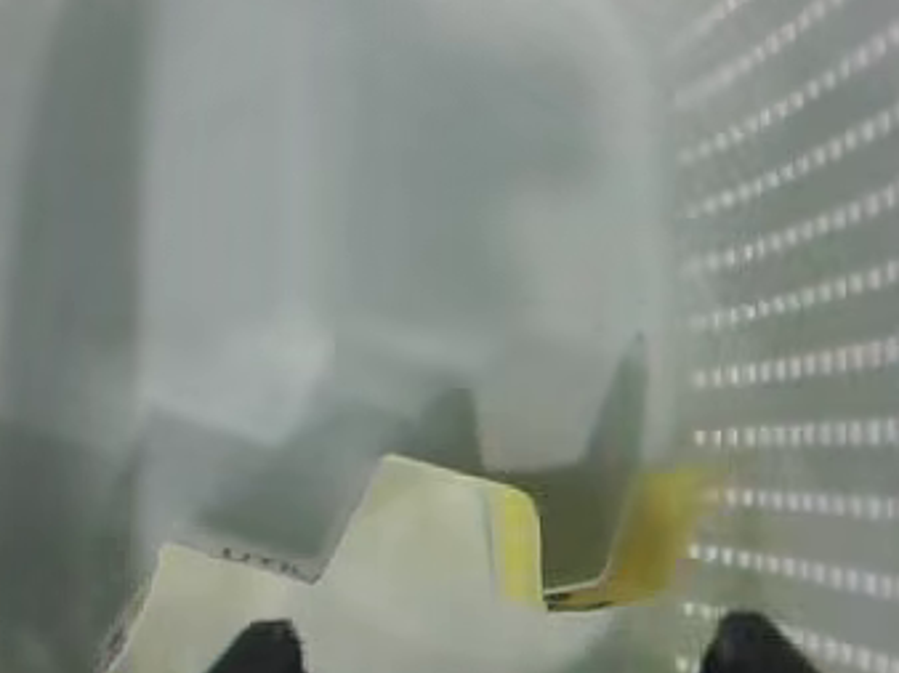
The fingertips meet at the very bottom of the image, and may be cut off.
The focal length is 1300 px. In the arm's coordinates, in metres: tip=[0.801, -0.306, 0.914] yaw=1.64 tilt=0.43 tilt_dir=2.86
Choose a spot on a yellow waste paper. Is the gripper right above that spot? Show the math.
Yellow waste paper: at (429, 551)
Spot straight below the gripper: (382, 498)
Gap right in the image: about 0.008 m
Gap up in the image: about -0.010 m
Image right, in the arm's axes = (cos(yaw), sin(yaw)) = (cos(1.64), sin(1.64)) = (-0.069, 0.998)
Image up, in the arm's axes = (-sin(yaw), cos(yaw)) = (-0.998, -0.069)
Move = gap right * image right + gap up * image up = 0.008 * (-0.069, 0.998) + (-0.010) * (-0.998, -0.069) = (0.009, 0.009) m
Goal = tip + move = (0.801, -0.306) + (0.009, 0.009) = (0.810, -0.297) m
Length of the move = sqrt(0.009^2 + 0.009^2) = 0.013 m
Lined up (within 0.02 m)? 0.013 < 0.02, so yes
